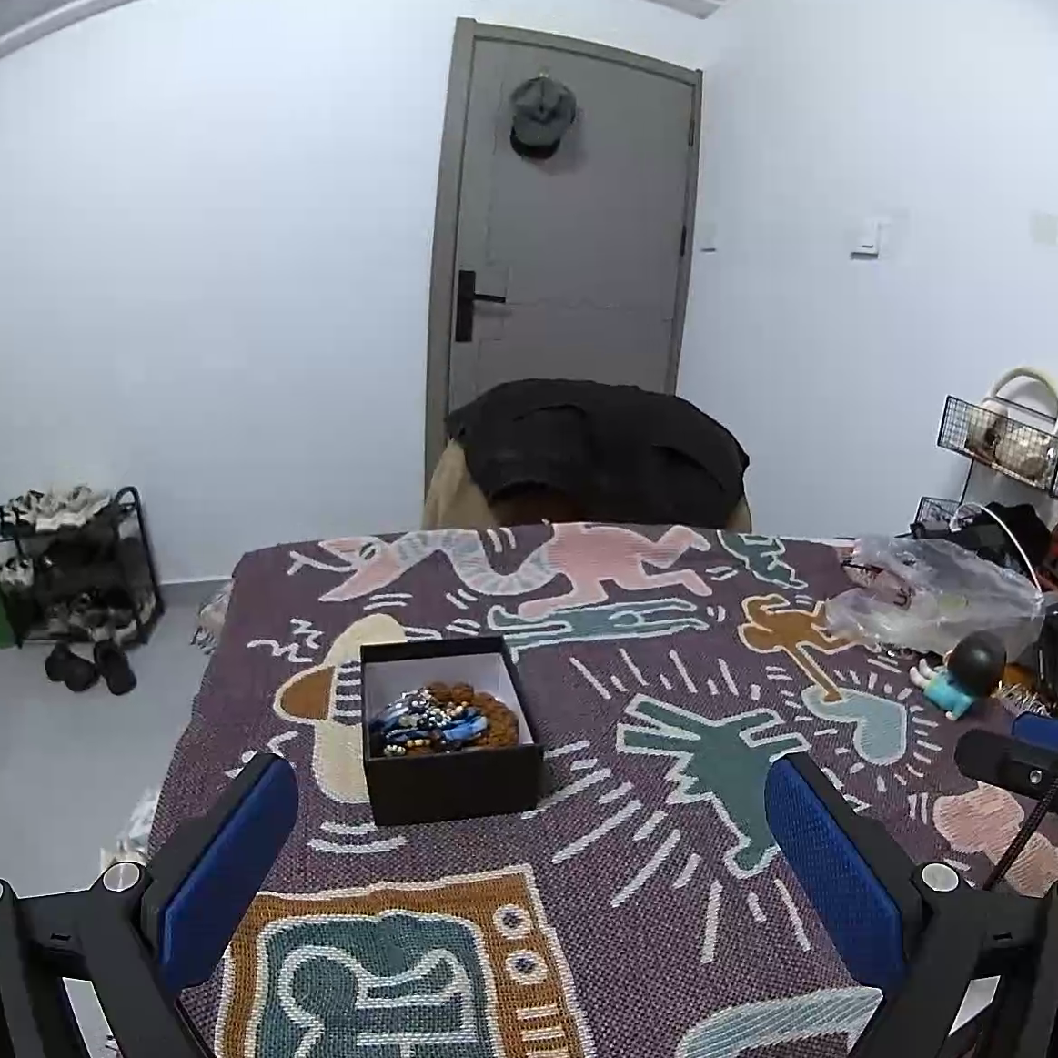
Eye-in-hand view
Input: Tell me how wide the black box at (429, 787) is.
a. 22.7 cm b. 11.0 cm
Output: b
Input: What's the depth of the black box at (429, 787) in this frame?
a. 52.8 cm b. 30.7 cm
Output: b
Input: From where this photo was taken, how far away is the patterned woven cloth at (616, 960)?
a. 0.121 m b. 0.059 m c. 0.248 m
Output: c
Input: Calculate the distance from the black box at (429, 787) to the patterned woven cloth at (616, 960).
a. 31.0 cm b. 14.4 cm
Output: b
